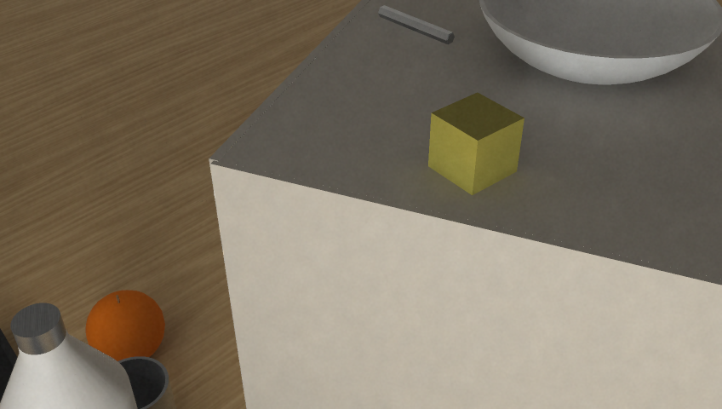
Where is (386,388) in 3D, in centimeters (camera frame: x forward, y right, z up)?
(49.0, 1.6, -11.5)

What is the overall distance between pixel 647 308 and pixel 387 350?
156mm

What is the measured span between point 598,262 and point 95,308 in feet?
2.027

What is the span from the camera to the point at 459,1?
60.3 cm

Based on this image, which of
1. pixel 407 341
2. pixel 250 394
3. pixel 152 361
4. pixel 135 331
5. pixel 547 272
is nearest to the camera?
pixel 547 272

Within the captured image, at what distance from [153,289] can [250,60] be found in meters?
0.601

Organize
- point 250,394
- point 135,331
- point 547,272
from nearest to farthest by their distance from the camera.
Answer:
point 547,272 → point 250,394 → point 135,331

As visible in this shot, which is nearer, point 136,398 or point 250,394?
point 250,394

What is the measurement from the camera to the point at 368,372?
1.598ft

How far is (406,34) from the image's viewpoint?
21.95 inches

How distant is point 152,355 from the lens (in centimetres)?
87.7

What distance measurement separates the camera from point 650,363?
397 mm

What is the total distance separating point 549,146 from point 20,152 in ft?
3.224

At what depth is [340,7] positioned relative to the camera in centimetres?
161.6

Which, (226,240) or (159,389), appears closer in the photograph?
(226,240)

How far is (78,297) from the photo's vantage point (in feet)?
3.118

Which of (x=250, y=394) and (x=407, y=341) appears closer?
(x=407, y=341)

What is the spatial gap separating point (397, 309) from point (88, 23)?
51.92 inches

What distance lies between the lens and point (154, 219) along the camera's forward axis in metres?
1.069

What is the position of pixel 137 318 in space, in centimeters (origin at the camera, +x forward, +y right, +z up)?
(82.8, -23.6, -12.0)

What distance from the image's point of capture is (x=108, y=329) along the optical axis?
81.9cm

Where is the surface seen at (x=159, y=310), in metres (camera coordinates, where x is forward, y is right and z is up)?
(0.858, -0.220, -0.116)

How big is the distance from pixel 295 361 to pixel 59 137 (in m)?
0.867
